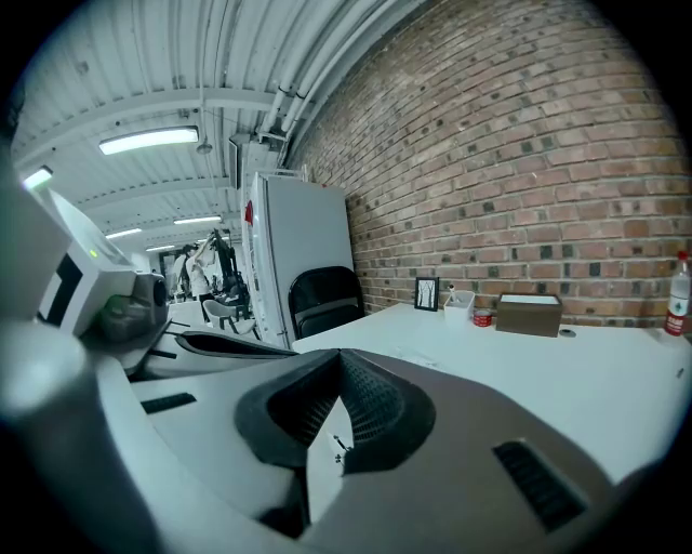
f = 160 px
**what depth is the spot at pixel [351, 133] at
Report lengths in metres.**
Approximately 0.941 m.

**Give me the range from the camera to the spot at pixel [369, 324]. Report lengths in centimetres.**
Close to 64.3 cm.

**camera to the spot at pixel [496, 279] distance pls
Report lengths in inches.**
The camera is 18.3 in from the spot at pixel [496, 279].

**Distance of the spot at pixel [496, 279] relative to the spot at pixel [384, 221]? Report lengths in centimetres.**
My estimate is 61.0 cm.

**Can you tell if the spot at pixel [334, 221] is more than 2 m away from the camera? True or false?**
False.

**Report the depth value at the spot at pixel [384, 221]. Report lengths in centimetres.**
About 87.3 cm from the camera.

